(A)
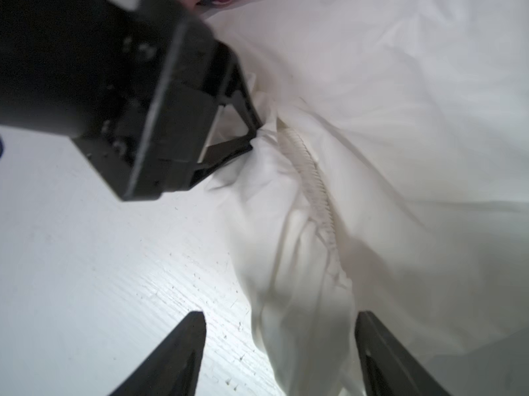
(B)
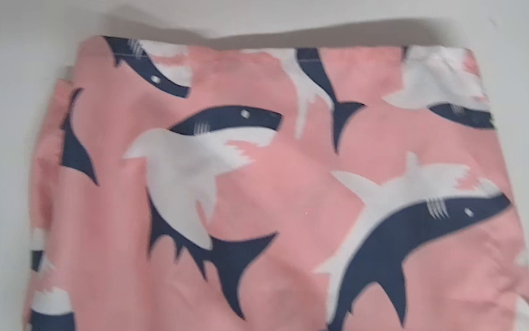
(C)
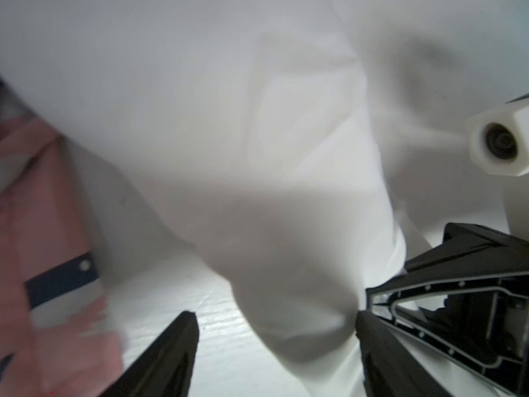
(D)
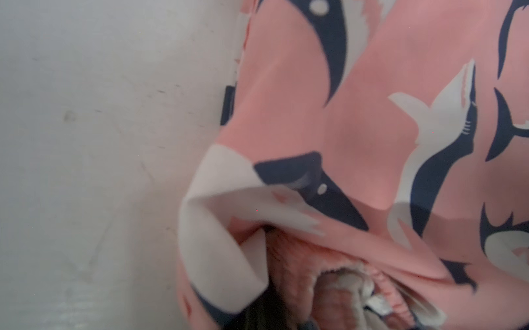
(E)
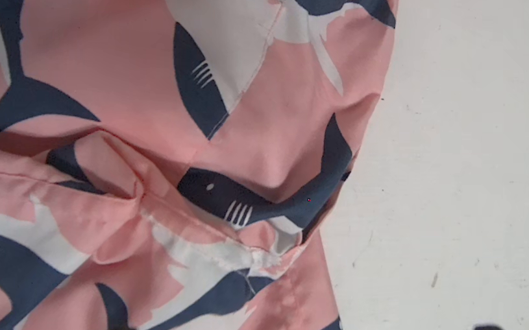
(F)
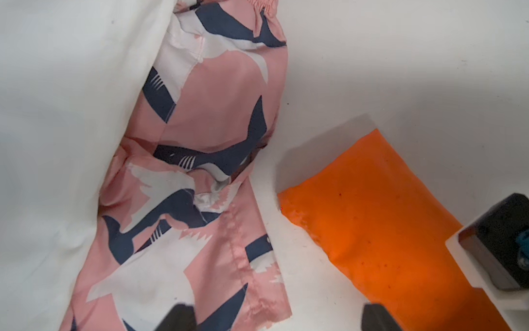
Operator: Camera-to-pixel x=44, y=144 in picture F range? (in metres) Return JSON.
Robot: {"value_m": 0.214}
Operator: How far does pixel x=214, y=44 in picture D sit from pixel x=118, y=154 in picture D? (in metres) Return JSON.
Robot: {"value_m": 0.053}
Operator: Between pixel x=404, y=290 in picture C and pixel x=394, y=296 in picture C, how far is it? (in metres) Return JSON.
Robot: {"value_m": 0.006}
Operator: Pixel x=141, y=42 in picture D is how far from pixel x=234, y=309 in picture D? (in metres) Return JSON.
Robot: {"value_m": 0.090}
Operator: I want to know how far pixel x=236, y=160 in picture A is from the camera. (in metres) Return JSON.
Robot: {"value_m": 0.165}
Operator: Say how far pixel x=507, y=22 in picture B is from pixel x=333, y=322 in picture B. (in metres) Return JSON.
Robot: {"value_m": 0.265}
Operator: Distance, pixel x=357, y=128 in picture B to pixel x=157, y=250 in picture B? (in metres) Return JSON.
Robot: {"value_m": 0.147}
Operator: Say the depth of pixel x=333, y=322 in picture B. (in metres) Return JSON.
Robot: {"value_m": 0.281}
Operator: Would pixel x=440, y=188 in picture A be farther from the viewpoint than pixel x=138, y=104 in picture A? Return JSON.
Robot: {"value": true}
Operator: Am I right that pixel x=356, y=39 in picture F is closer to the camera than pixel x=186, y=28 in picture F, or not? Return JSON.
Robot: {"value": false}
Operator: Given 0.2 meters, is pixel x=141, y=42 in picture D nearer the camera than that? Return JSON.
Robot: {"value": true}
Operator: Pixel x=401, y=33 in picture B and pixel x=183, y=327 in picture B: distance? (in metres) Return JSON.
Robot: {"value_m": 0.252}
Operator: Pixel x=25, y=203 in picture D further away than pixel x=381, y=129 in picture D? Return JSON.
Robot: {"value": false}
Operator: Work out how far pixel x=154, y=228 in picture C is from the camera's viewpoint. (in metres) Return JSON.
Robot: {"value_m": 0.122}
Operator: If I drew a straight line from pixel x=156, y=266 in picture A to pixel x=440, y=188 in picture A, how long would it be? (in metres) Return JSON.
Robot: {"value_m": 0.235}
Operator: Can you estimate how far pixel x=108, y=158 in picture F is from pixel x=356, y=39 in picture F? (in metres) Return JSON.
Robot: {"value_m": 0.242}
